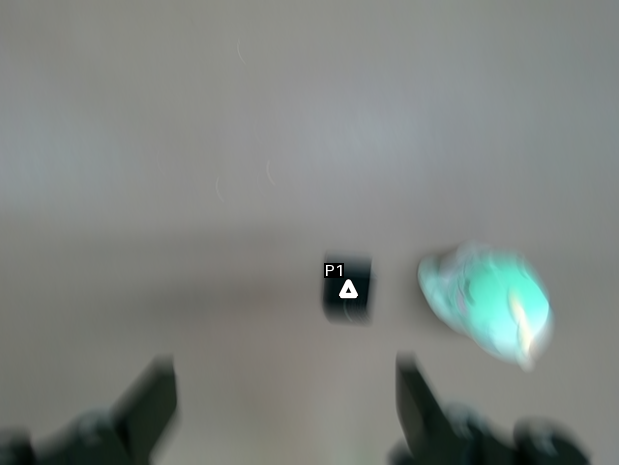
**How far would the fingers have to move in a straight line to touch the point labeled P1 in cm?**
The Euclidean distance from the gripper fingertips to the point labeled P1 is 42.7 centimeters.

